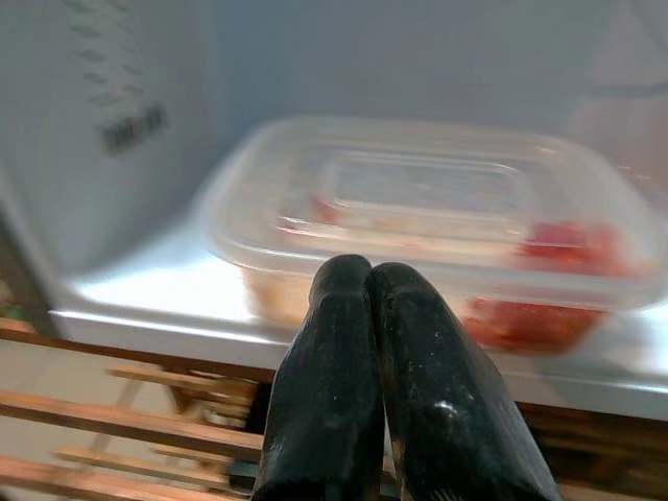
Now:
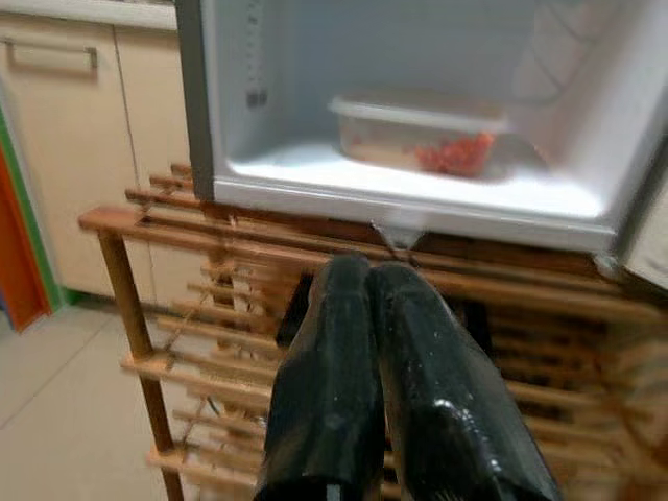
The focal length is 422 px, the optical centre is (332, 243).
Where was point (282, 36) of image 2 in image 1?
out of view
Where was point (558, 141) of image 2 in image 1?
out of view
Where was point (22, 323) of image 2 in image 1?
out of view
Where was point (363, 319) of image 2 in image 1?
on the gripper
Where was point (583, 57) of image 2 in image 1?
out of view
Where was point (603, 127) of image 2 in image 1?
out of view
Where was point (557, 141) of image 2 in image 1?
out of view
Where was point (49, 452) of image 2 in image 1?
out of view
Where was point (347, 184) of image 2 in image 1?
hidden
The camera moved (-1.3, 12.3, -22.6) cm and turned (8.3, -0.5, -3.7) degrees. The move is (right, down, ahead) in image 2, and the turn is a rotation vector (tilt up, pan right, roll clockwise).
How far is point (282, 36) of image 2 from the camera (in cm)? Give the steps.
Match in image 1: out of view, so can't triangulate
Depth by eye ≈ 52.2 cm
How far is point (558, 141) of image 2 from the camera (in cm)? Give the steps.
Match in image 1: out of view, so can't triangulate
Depth by eye ≈ 44.8 cm
